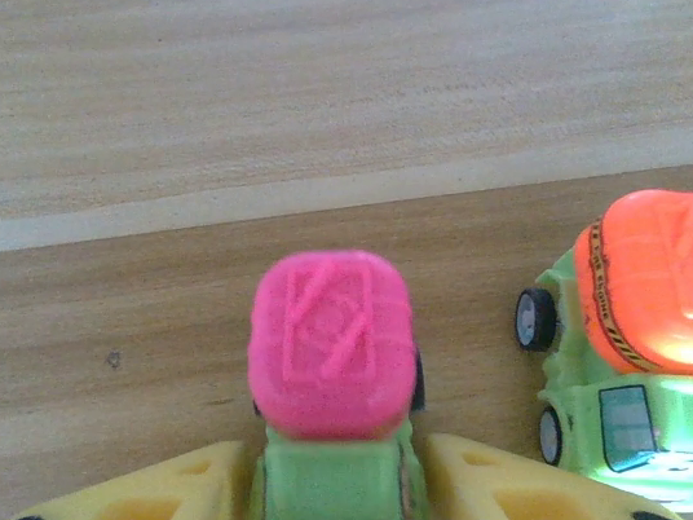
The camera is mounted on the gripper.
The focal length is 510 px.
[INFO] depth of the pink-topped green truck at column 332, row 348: 7.1 cm
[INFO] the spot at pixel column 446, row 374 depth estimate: 10.5 cm
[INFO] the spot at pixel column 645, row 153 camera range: 12.9 cm
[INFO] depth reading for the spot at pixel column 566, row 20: 15.2 cm
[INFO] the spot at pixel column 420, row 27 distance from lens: 15.2 cm
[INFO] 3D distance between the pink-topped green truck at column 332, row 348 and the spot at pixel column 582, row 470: 4.7 cm
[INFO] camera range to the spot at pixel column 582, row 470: 8.2 cm
